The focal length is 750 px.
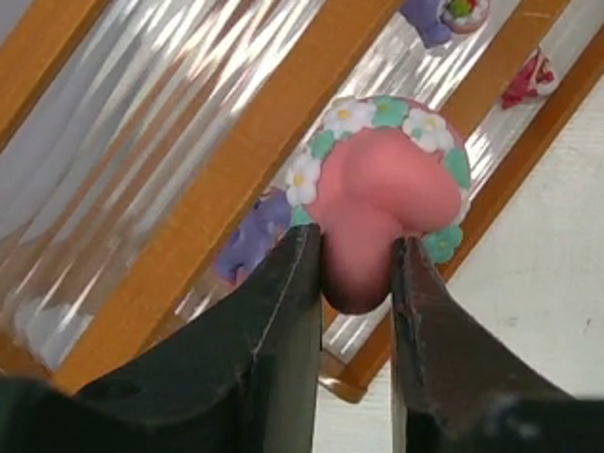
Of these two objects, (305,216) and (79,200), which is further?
(79,200)

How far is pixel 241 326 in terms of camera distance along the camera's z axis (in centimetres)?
9.7

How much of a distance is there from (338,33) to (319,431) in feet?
1.214

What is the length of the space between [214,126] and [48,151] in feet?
0.215

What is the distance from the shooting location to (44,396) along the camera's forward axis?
1.55 inches

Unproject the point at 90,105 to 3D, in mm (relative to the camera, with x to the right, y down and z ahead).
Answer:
(-78, -45, 283)

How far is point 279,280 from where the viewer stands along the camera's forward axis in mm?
115

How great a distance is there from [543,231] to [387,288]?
0.402 meters

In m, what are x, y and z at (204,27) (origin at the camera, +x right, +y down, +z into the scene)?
(-0.035, -0.072, 0.270)

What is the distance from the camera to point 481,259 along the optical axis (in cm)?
52.2

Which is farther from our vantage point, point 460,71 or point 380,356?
point 380,356

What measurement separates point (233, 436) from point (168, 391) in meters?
0.013

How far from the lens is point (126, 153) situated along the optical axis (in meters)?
0.281

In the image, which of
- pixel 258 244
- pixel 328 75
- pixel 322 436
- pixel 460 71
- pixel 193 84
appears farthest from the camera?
pixel 322 436

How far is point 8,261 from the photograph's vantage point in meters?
0.293

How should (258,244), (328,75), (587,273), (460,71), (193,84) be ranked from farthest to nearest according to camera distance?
(587,273) → (460,71) → (258,244) → (193,84) → (328,75)

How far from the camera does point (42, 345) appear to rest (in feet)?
0.952

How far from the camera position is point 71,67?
0.276 metres

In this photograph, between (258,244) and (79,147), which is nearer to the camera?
(79,147)

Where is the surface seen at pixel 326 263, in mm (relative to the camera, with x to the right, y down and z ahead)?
(5, 7, 141)

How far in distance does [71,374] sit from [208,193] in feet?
0.251

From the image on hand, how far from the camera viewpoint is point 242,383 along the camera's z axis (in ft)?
0.257

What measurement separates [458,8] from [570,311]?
10.22 inches
